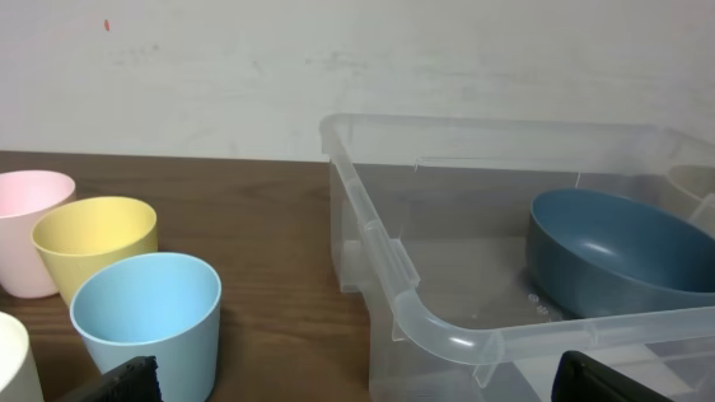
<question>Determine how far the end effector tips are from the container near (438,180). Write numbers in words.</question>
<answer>thirty-five centimetres</answer>
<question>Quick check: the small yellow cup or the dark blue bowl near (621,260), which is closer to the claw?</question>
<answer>the small yellow cup</answer>
